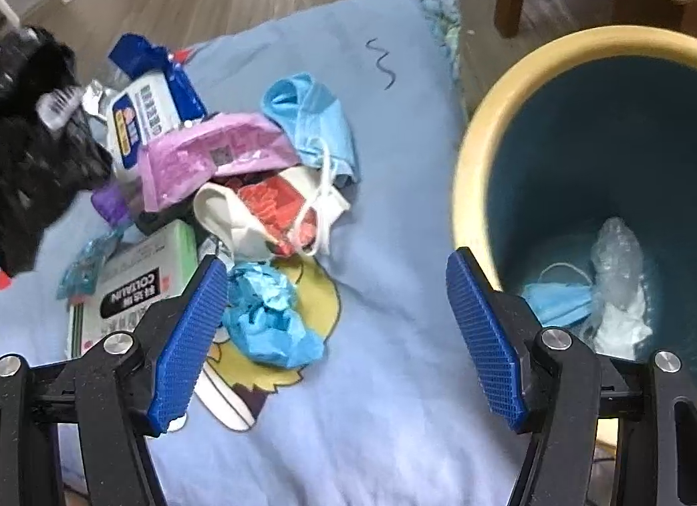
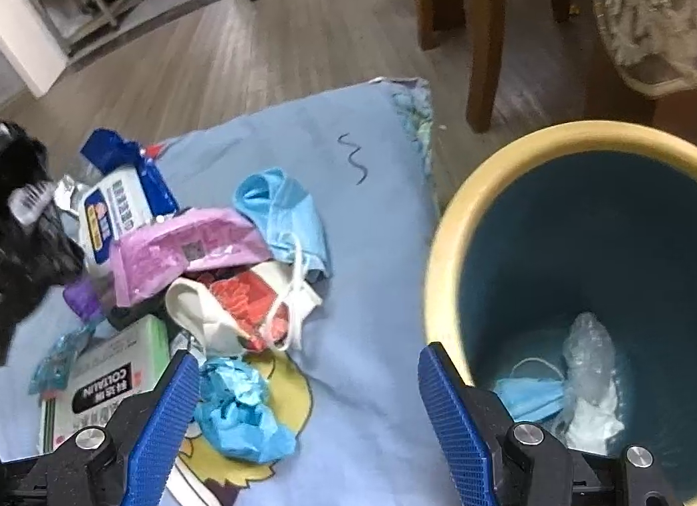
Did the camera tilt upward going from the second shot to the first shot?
No.
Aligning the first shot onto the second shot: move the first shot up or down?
Down.
